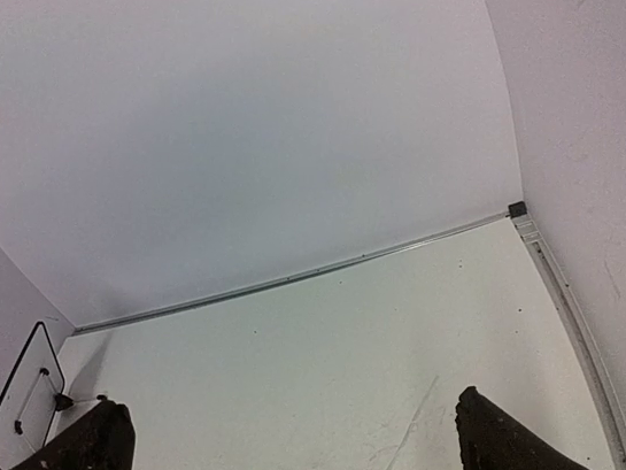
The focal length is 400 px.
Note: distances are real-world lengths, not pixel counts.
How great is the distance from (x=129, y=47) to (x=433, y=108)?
0.46 metres

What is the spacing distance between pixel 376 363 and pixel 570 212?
0.32 m

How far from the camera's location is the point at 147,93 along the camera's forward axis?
547mm

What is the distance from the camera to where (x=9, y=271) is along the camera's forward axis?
0.82 m

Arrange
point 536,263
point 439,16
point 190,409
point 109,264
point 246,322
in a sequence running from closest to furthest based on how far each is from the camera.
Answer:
point 439,16 → point 536,263 → point 190,409 → point 246,322 → point 109,264

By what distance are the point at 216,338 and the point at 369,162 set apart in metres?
0.41

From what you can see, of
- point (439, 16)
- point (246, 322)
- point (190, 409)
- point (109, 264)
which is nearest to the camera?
point (439, 16)

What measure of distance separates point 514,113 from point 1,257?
116.9cm

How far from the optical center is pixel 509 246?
561 mm

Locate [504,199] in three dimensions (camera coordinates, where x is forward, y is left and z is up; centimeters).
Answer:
(62.1, -32.7, 5.9)

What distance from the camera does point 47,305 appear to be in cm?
91.0

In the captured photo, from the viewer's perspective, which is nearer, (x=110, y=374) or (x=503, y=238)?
(x=503, y=238)

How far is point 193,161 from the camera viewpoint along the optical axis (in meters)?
0.62

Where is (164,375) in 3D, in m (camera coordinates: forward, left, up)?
(0.661, 0.269, -0.259)

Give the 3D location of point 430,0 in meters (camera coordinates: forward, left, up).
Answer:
(0.440, -0.157, 0.303)

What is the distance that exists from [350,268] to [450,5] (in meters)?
0.45

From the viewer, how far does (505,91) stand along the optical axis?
1.666ft

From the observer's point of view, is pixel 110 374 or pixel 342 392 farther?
pixel 110 374

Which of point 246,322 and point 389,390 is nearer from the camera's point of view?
point 389,390

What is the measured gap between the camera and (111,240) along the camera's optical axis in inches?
29.51

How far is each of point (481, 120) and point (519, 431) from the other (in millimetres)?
554

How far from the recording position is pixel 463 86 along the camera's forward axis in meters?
0.51

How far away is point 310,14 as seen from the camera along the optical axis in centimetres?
46.5
